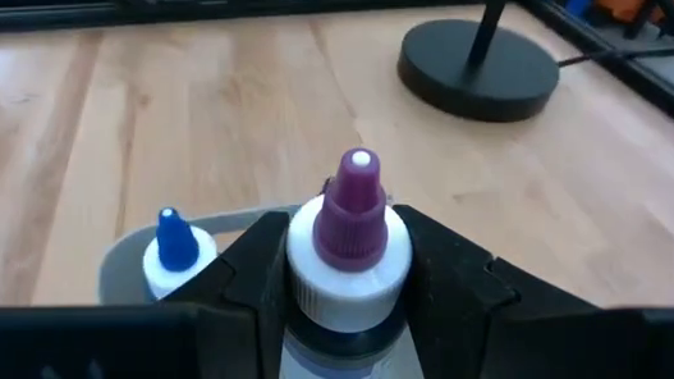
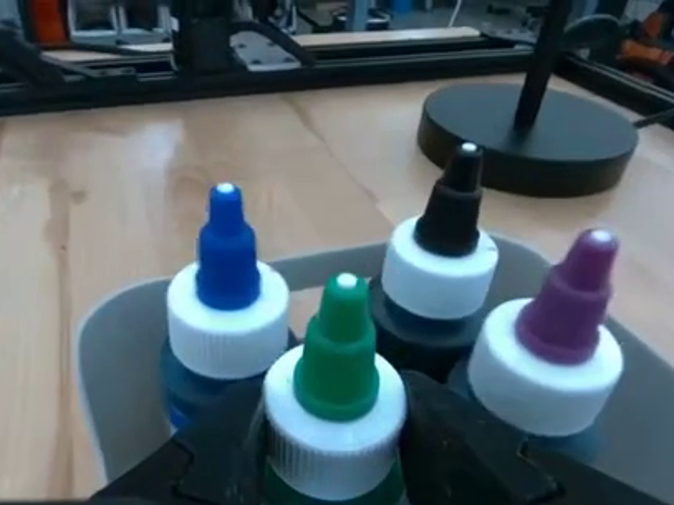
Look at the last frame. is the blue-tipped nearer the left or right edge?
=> Left.
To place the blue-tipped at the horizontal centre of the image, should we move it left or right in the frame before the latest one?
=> Right.
